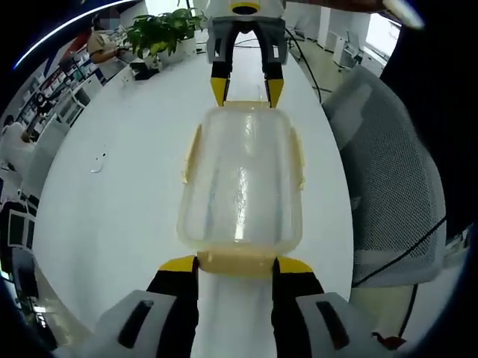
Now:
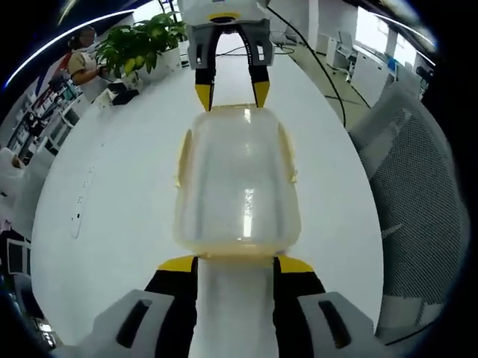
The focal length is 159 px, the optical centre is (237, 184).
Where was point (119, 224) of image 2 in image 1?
[145, 151]
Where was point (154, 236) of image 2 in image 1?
[174, 153]
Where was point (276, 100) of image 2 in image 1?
hidden
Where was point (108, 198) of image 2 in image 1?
[136, 138]
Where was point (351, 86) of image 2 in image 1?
hidden
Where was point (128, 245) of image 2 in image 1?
[150, 162]
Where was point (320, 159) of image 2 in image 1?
[293, 116]
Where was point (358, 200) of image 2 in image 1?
[321, 142]
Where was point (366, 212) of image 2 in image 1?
[328, 151]
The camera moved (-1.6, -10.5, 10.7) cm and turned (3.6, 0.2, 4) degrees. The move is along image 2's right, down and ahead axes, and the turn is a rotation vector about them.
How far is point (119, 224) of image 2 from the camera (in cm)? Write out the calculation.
Match in image 1: (145, 151)
Lens distortion: too large to triangulate
Depth by eye ~ 20.0 cm
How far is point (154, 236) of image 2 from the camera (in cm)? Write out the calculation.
Match in image 1: (174, 153)
Lens distortion: too large to triangulate
Depth by eye ~ 19.0 cm
